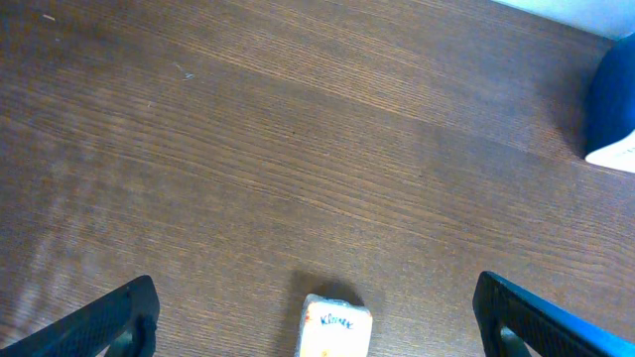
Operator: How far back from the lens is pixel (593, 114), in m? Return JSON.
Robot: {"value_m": 0.308}
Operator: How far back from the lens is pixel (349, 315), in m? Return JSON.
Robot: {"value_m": 0.245}
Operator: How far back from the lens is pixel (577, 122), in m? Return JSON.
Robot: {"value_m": 0.319}
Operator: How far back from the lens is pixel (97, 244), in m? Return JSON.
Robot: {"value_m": 0.254}
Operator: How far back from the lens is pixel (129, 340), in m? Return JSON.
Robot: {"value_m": 0.083}
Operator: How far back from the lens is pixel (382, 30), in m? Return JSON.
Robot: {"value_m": 0.309}
